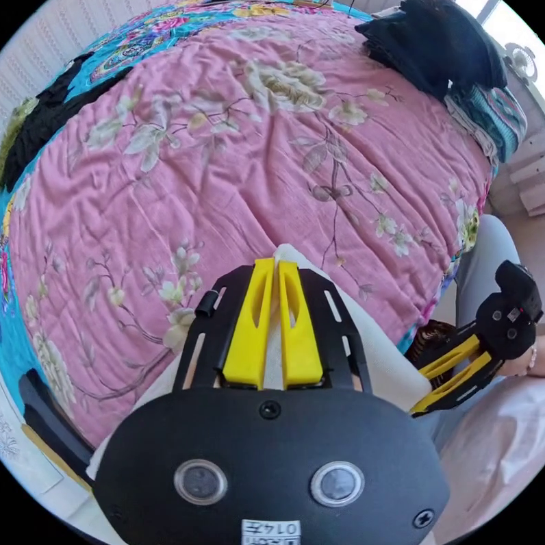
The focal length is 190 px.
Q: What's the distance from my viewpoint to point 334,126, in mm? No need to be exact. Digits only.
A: 300
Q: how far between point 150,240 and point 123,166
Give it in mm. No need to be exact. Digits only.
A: 180
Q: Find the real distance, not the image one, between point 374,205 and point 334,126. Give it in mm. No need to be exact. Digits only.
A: 182
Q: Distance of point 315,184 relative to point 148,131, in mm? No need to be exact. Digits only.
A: 356
